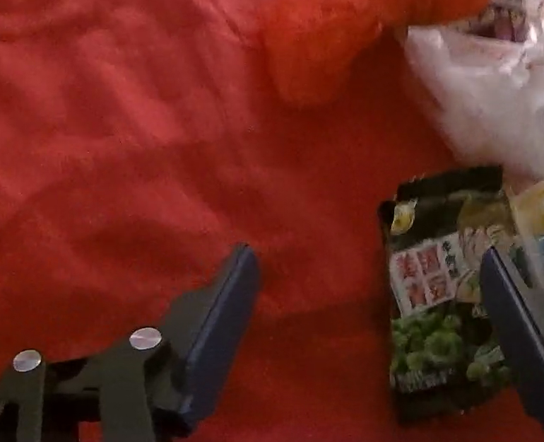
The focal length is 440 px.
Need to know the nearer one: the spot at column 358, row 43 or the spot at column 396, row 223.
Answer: The spot at column 396, row 223.
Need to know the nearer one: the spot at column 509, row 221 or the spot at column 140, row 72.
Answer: The spot at column 509, row 221.
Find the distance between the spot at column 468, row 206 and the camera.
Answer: 129 mm.
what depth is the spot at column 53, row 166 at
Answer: 132 mm.
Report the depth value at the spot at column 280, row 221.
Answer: 146 mm.
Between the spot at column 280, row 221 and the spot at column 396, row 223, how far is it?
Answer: 38 mm.
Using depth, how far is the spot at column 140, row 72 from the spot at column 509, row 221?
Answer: 142 mm.
